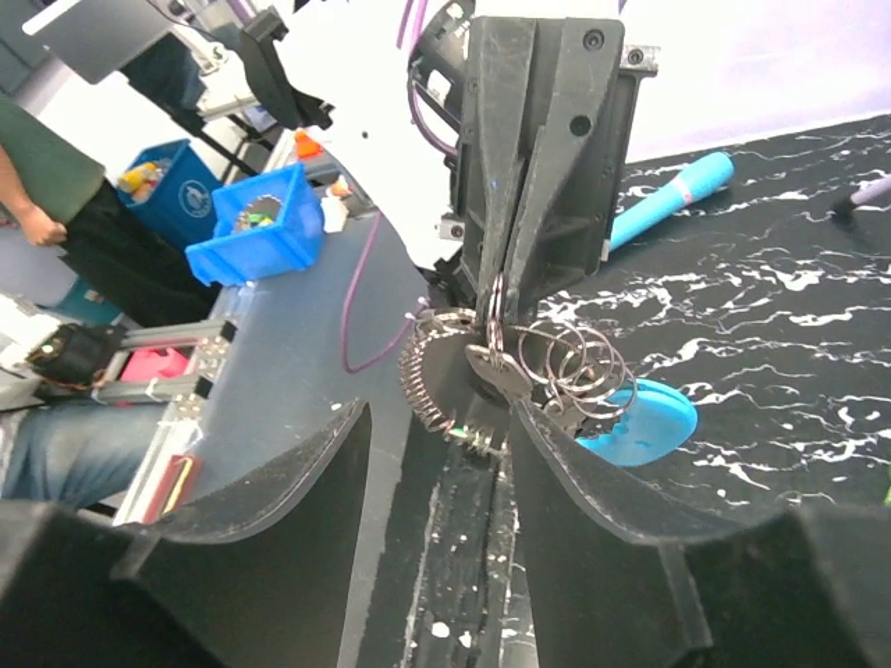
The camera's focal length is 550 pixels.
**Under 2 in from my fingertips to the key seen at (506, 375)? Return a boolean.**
True

